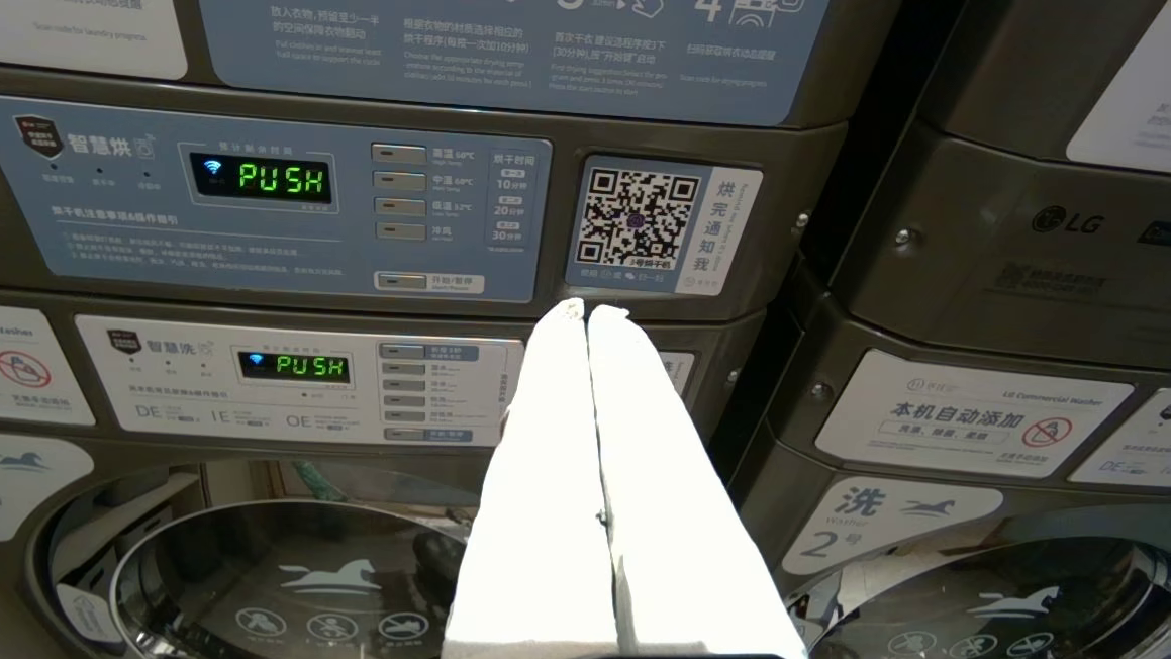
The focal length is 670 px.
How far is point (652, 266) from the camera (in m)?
0.41
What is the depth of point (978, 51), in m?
0.35
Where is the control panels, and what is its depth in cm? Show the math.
Position in the image: (263, 196)
Endpoints: (9, 184), (539, 227)
Size in pixels = √((539 - 9)² + (227 - 184)²) = 532 px
True size ≈ 28.0 cm
Depth = focal length · true size / size in pixels = 670 · 28.0 / 532 = 35.3 cm
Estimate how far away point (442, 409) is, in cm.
47.1
